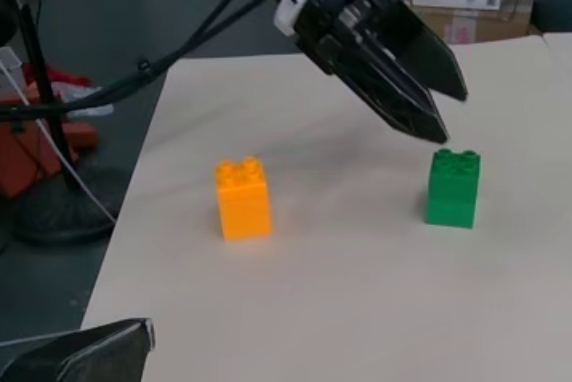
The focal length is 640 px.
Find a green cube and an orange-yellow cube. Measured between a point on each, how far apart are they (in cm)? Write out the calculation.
Green cube: at (451, 204), depth ~ 38.9 cm
Orange-yellow cube: at (244, 207), depth ~ 37.8 cm
Gap across the image ~ 12.5 cm
Depth gap = 38.9 - 37.8 = 1.1 cm
Straight-line distance = sqrt(gap across the image**2 + depth gap**2) = sqrt(12.5**2 + 1.1**2) = 12.5 cm
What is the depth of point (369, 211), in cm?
41.4
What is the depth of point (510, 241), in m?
0.384
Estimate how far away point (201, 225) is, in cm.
40.8
